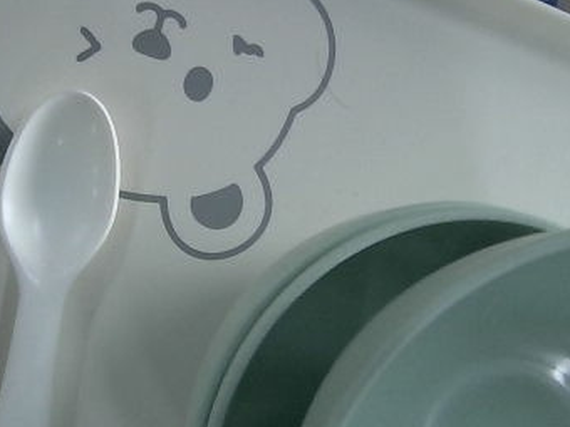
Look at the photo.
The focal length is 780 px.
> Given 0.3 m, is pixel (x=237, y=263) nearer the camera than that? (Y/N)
Y
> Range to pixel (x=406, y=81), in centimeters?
25.6 cm
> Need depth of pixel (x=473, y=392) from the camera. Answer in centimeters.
20.9 cm
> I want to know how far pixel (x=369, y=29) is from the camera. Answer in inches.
9.8 in
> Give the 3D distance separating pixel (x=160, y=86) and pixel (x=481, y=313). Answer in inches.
4.3 in
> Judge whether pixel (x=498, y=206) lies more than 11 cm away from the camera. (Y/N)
Y
